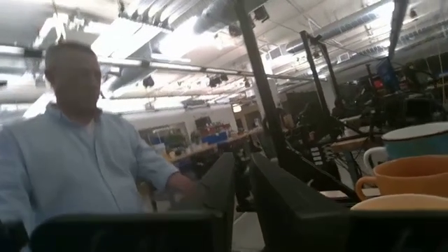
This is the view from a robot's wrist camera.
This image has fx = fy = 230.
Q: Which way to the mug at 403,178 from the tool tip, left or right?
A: Right.
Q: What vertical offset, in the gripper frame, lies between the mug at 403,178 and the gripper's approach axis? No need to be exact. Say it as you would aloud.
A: Ninety millimetres down.
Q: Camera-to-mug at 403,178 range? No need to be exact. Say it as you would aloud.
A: Two hundred fifty-seven millimetres.
